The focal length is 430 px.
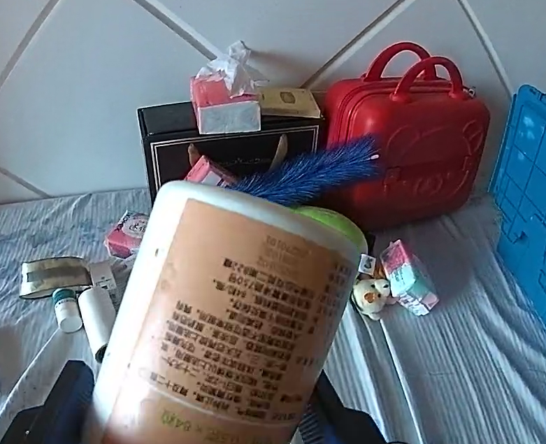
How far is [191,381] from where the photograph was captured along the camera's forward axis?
7.8cm

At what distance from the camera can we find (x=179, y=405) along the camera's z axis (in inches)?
3.04

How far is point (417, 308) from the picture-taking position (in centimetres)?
58.1

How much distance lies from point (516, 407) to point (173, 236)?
578 mm

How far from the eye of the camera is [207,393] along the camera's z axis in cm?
7.8

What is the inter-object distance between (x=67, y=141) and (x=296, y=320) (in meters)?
0.748

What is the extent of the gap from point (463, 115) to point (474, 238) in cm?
22.9

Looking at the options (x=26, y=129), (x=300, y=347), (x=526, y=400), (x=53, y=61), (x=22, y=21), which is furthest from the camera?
(x=26, y=129)

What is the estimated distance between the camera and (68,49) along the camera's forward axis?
61.1 cm

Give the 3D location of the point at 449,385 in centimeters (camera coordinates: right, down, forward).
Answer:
(23.9, 20.3, 50.1)

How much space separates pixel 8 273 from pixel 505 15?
3.407ft

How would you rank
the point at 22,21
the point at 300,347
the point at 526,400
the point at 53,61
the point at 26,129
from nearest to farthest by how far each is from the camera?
the point at 300,347 < the point at 526,400 < the point at 22,21 < the point at 53,61 < the point at 26,129

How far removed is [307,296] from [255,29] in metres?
0.668

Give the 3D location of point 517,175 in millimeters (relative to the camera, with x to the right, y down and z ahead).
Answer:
(383, -78, 589)

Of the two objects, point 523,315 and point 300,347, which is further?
point 523,315

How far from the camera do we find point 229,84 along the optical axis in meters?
0.583

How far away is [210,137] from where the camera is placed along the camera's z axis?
2.006ft

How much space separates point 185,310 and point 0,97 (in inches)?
29.48

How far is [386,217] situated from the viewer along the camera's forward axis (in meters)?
0.695

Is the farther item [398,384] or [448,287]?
[448,287]

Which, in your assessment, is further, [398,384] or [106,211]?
[106,211]

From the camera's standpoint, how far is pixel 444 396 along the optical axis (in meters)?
0.487

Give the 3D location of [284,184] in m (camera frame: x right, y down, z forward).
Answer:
(0.017, -0.050, 0.580)
